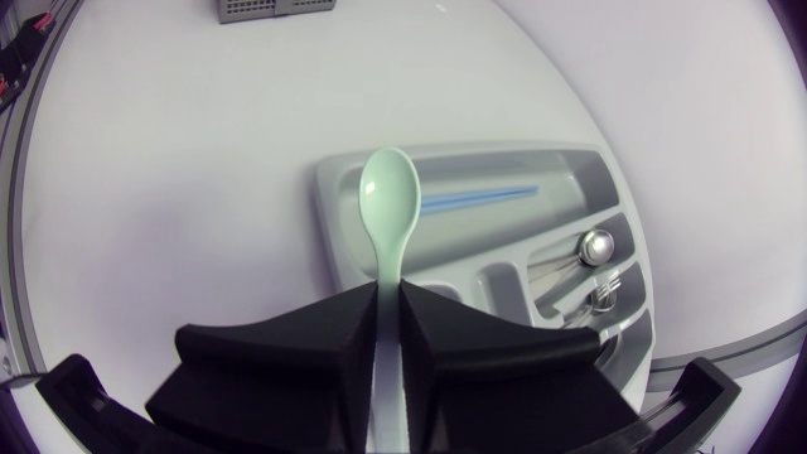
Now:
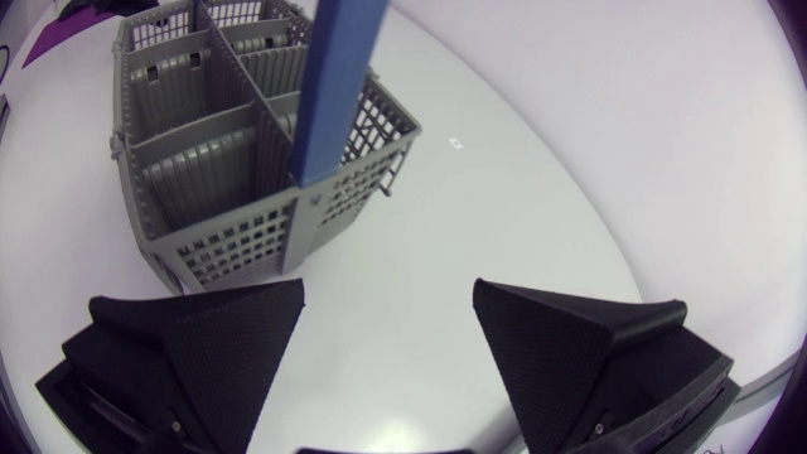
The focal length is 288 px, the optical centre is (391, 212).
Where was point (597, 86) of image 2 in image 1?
[583, 0]
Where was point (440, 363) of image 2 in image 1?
[380, 85]
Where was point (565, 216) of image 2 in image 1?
[545, 86]
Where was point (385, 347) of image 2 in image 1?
[338, 60]
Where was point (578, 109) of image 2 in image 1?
[568, 19]
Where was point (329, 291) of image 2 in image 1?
[311, 29]
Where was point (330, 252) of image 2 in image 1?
[320, 17]
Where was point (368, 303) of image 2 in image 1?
[336, 39]
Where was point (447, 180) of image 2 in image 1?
[423, 17]
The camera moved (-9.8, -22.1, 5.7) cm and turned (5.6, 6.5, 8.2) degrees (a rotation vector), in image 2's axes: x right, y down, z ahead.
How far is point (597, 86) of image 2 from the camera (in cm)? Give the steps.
In image 1: (583, 0)
Lens distortion: too large to triangulate
Estimated depth ~ 40.7 cm
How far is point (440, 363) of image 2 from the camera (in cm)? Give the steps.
In image 1: (380, 85)
Lens distortion: too large to triangulate
Estimated depth ~ 21.4 cm
